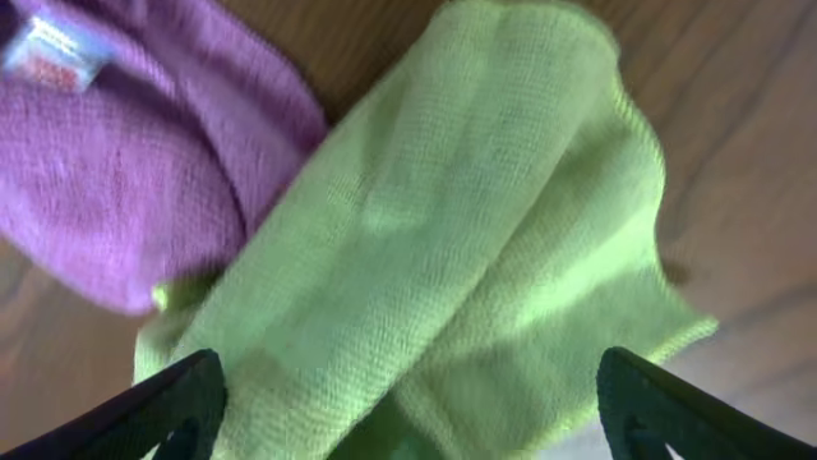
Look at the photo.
fingertip-nearest of the lime-green cloth @ 446,230, the purple cloth @ 115,152 = lime-green cloth
the red-marked tag vertical misalignment, end effector frame (mm; positive means down) = -68
the red-marked tag left-right relation to gripper = left
the red-marked tag distance from viewpoint (mm) = 132
